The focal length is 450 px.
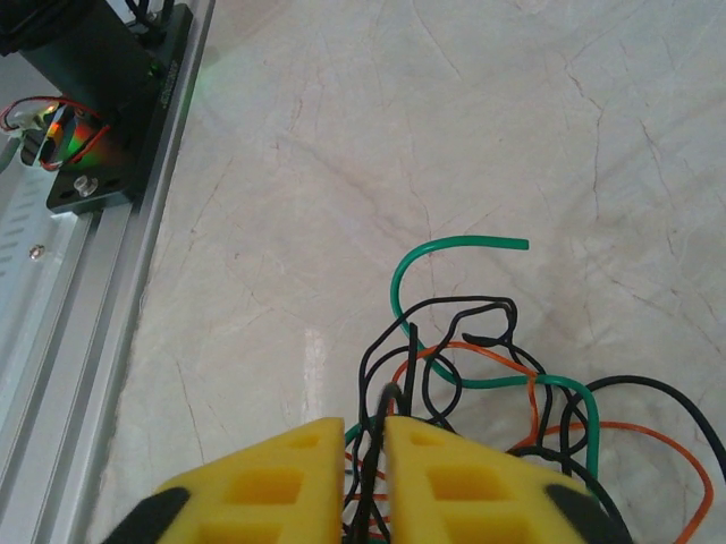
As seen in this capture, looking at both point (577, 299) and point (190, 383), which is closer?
point (577, 299)

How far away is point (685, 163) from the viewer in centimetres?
17.6

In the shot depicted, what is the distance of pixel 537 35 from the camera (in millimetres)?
234

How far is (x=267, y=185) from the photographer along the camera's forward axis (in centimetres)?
24.2

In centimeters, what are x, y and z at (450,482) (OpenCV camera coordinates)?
(1.5, 3.4, 7.3)

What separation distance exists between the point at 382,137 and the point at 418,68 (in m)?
0.052

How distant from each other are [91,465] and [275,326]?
0.099m

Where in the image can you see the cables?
[488,351]

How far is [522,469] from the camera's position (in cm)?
6.8

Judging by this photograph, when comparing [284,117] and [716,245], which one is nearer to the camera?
[716,245]

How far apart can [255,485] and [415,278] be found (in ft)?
0.417

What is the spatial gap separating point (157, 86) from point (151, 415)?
225 mm

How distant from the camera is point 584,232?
175 mm

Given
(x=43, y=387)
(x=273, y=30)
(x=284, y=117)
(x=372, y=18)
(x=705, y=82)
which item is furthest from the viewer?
(x=273, y=30)

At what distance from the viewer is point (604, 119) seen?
0.647 ft

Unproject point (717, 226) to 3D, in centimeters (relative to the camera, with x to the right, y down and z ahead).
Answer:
(13.1, -1.7, 16.1)

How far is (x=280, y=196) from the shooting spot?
9.25 inches

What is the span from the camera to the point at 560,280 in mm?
169
